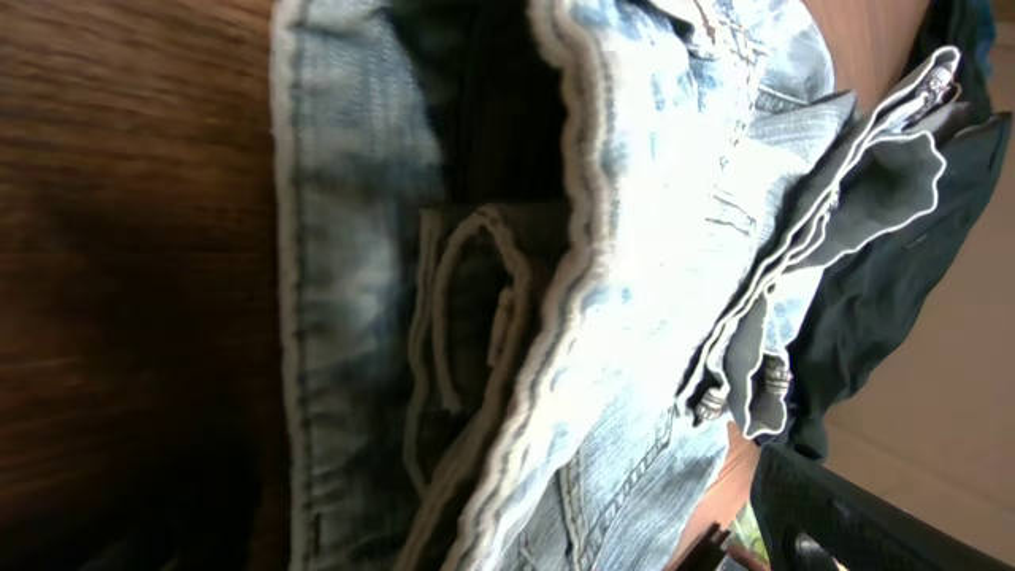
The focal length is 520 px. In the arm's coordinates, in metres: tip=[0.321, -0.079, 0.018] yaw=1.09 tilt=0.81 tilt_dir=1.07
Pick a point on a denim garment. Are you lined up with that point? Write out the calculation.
Denim garment: pixel (885, 159)
Spot straight below the gripper: (420, 405)
Error right in the image ≈ 0.273 m
Error up in the image ≈ 0.014 m
Image right, in the arm's axes = (cos(yaw), sin(yaw)) = (cos(1.09), sin(1.09)) = (0.462, 0.887)
Image up, in the arm's axes = (-sin(yaw), cos(yaw)) = (-0.887, 0.462)
Move = error right × image right + error up × image up = 0.273 × (0.462, 0.887) + 0.014 × (-0.887, 0.462) = (0.114, 0.249) m
Goal = tip + move = (0.321, -0.079) + (0.114, 0.249) = (0.435, 0.170) m
Length of the move = √(0.114² + 0.249²) = 0.274 m
Lined up (within 0.02 m)? 0.274 ≥ 0.02, so no
